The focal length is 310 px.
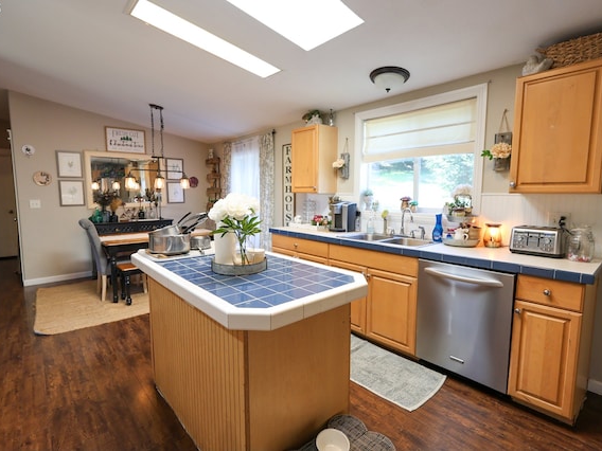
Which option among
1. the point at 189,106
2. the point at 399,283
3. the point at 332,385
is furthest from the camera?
the point at 189,106

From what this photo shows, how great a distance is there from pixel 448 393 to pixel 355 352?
727 millimetres

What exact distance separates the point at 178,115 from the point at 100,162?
5.23ft

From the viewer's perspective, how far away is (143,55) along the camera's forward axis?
9.12ft

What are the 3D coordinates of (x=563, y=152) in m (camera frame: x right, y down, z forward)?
(1.55, -0.43, 1.90)

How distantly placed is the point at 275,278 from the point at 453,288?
4.30ft

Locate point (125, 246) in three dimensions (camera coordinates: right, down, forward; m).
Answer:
(-2.15, 0.25, 3.74)

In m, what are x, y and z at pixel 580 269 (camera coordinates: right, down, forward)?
(1.48, 0.23, 1.70)

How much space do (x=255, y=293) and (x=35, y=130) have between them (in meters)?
5.03

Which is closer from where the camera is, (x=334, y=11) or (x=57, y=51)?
(x=334, y=11)

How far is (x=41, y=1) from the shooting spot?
218 centimetres

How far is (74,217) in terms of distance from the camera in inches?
187

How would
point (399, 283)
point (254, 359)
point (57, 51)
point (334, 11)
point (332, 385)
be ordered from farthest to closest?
point (57, 51) → point (399, 283) → point (334, 11) → point (332, 385) → point (254, 359)

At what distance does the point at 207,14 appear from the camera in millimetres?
2013

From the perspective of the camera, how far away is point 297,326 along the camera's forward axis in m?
1.31

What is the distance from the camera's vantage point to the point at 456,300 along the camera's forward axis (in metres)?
2.09

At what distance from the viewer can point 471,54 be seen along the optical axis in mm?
2212

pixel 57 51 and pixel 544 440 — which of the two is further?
pixel 57 51

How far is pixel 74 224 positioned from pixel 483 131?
5519 millimetres

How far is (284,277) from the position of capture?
1.48 metres

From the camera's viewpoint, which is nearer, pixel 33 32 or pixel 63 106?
pixel 33 32

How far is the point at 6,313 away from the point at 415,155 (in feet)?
15.1

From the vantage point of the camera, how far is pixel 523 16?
69.8 inches
